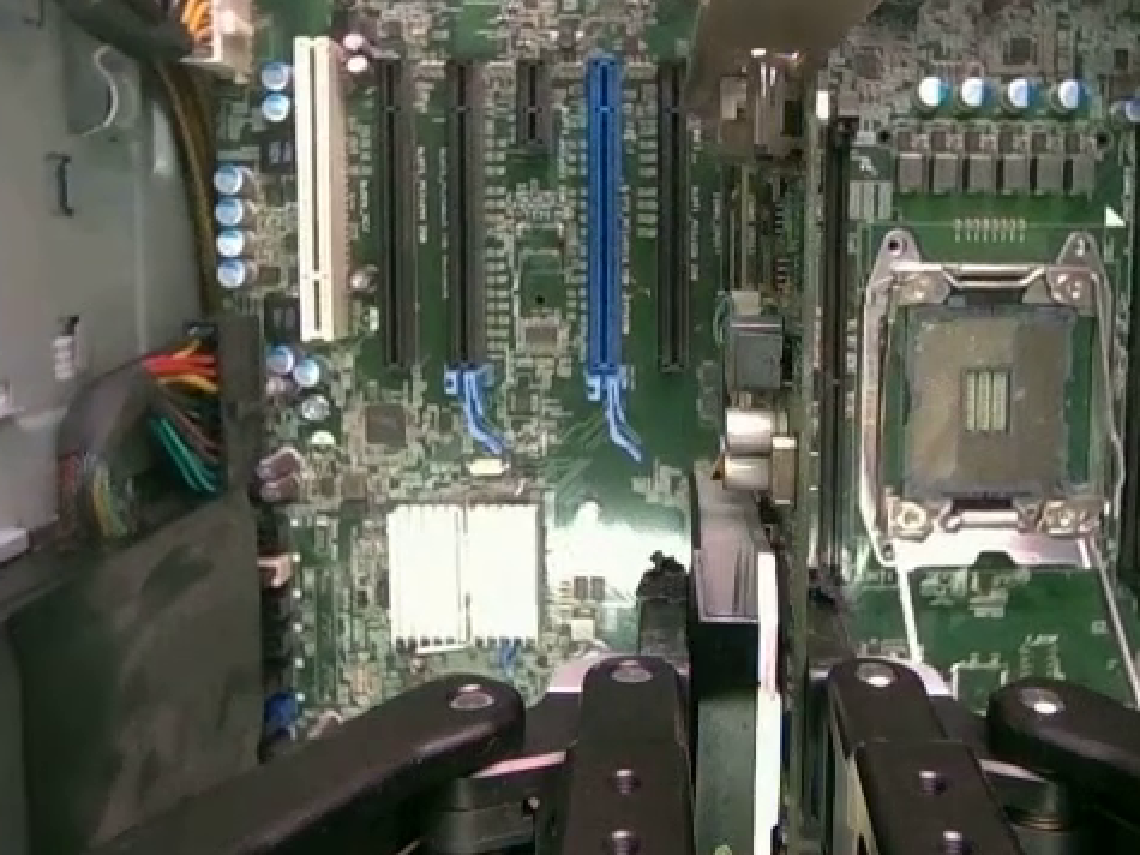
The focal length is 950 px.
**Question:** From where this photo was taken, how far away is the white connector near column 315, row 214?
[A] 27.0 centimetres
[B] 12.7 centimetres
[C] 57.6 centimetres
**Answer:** A

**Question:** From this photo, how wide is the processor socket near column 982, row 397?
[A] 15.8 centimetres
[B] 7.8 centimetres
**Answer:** B

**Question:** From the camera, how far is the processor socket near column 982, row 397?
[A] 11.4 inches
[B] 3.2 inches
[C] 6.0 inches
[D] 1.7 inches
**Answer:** A

